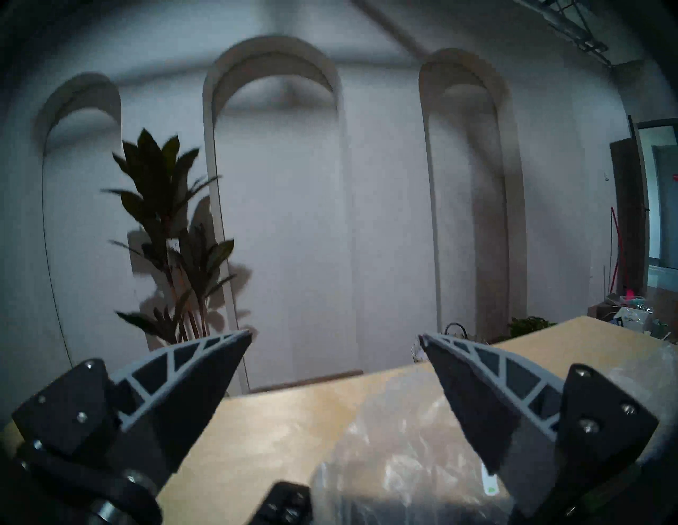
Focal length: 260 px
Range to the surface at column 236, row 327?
I'd estimate 1599 mm.
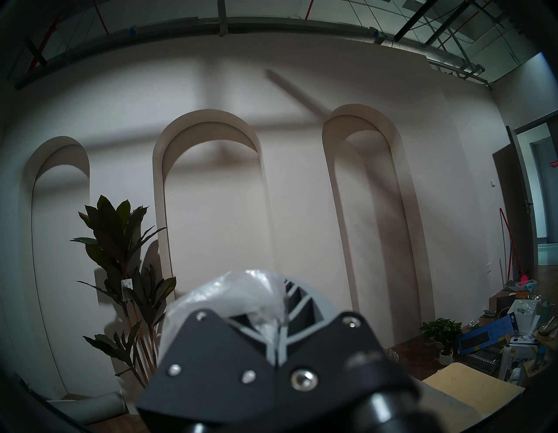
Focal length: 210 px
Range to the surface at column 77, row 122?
I'd estimate 1364 mm.
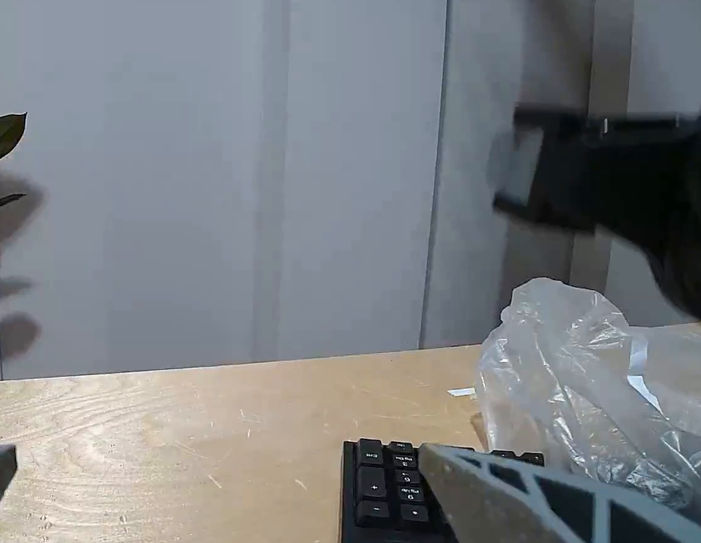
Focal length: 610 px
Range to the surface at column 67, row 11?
I'd estimate 1506 mm.
